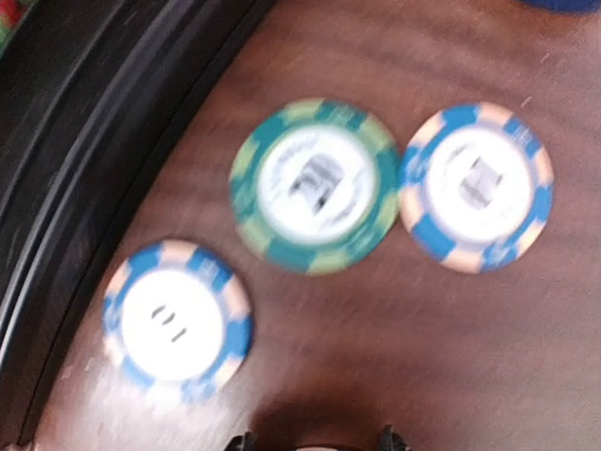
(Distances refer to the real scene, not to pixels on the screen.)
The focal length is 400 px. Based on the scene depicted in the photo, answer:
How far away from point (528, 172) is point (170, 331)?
97mm

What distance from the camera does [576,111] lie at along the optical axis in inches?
3.54

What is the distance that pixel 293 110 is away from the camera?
0.308 ft

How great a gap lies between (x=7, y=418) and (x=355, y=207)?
10.5 centimetres

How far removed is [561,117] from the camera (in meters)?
0.09

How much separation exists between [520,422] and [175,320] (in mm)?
95

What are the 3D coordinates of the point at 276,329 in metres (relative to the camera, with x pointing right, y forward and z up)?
(-0.006, 0.094, -0.025)

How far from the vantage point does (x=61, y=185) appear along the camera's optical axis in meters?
0.07

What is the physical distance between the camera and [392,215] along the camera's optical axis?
91mm

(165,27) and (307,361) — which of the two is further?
(307,361)

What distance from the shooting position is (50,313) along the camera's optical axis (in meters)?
0.08

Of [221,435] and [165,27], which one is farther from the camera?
[221,435]

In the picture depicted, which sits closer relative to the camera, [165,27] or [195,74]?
[165,27]

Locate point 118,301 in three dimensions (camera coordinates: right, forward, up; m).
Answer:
(-0.047, 0.095, -0.019)

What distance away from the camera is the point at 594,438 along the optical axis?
0.279ft

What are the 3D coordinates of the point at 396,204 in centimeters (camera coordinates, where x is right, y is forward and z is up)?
(2.2, 9.1, 0.5)

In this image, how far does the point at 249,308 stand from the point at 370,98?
5.9 cm

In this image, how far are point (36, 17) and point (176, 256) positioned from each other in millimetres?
79

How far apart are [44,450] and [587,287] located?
6.80 inches

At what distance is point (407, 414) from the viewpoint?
0.297ft

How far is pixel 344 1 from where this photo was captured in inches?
3.79
